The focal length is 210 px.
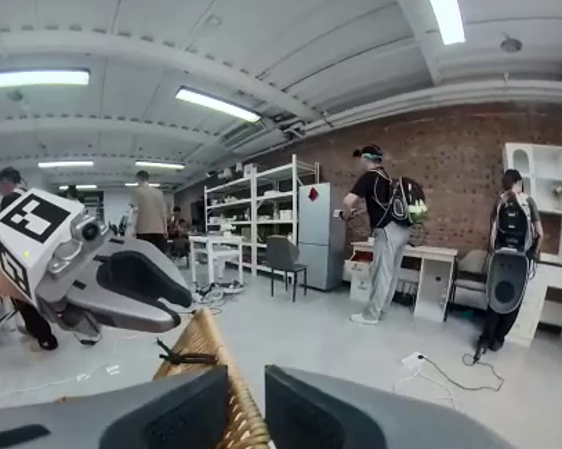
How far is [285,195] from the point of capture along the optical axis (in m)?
3.430

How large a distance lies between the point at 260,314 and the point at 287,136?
3.210 meters

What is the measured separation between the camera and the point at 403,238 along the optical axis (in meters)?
1.810

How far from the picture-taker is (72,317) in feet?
0.405

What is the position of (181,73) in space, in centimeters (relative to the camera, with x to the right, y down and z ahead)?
(-117.6, -199.7, 226.9)

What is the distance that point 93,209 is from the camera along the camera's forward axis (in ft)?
15.584

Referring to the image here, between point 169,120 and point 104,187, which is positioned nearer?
point 169,120

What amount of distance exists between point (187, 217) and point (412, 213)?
18.953ft

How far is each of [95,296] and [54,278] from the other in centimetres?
4.7

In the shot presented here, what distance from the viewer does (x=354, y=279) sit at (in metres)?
2.632

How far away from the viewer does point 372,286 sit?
6.305 feet

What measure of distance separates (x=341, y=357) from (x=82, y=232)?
1.692m

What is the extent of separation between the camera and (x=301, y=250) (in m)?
3.207

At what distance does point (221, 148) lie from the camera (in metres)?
4.779

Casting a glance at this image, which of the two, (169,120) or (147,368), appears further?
(169,120)

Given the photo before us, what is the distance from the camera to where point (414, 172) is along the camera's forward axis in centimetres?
264.7

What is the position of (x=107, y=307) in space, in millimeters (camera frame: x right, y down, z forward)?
(-139, 62, 122)

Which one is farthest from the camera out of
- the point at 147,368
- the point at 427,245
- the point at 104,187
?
the point at 104,187

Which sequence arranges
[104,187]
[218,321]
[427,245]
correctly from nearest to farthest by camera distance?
1. [218,321]
2. [427,245]
3. [104,187]

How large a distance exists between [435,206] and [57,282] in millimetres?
3225

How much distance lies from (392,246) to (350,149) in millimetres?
2045

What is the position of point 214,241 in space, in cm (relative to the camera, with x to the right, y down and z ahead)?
(-92.9, 21.8, 282.4)

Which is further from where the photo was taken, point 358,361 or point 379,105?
point 379,105
